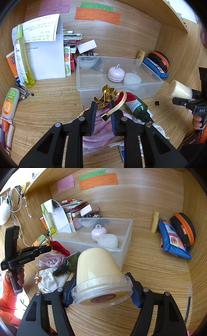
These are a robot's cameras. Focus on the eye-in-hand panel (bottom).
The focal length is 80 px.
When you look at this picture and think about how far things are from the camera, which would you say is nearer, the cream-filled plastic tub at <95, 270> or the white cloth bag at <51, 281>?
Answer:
In the comparison between the cream-filled plastic tub at <95, 270> and the white cloth bag at <51, 281>, the closer to the camera is the cream-filled plastic tub.
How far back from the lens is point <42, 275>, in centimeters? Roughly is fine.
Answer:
From the lens, point <42, 275> is about 14 cm away.
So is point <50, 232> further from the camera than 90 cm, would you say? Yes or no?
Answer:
no
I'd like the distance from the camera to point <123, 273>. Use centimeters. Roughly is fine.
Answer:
Relative to the camera, point <123, 273> sits at a depth of 20 cm.
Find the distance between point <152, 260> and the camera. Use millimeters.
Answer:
The camera is separated from point <152, 260> by 205 mm.
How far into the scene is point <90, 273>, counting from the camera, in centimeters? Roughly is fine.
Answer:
The distance between the lens and point <90, 273> is 7 cm.
